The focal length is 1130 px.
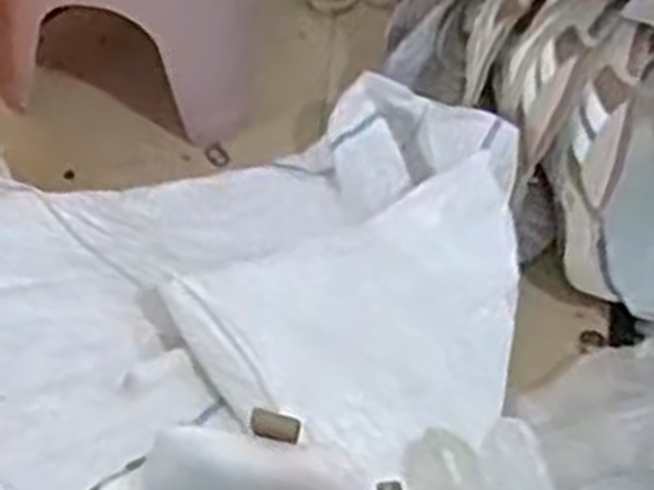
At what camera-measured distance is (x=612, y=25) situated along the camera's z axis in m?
0.869

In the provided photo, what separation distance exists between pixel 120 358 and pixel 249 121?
0.303m

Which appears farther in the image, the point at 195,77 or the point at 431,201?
the point at 195,77

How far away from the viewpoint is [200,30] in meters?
0.969

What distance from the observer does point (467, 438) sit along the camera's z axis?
0.774m

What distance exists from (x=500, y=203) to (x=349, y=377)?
0.170 m

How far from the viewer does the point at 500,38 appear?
2.999ft

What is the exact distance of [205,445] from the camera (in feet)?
1.246

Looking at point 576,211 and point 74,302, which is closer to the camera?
point 74,302

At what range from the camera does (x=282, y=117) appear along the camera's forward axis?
39.57 inches

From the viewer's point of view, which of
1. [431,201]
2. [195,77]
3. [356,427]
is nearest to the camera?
[356,427]

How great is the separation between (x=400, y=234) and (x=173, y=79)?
0.820 feet

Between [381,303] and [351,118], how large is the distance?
17.0cm

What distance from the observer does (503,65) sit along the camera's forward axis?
0.911 meters

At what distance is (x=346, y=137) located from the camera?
915 mm

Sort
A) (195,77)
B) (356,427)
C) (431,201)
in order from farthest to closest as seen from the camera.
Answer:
(195,77)
(431,201)
(356,427)

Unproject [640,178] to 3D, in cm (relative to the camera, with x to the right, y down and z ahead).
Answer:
(25.0, -5.5, 96.2)

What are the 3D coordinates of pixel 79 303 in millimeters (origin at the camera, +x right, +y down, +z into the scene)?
(-175, 42, 788)

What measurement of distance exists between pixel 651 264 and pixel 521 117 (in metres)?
0.149

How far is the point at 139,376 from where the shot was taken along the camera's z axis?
767mm

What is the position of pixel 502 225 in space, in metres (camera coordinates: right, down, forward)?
(0.123, -0.015, 0.839)

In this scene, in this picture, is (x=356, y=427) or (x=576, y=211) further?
(x=576, y=211)

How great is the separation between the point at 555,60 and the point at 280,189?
0.233 meters
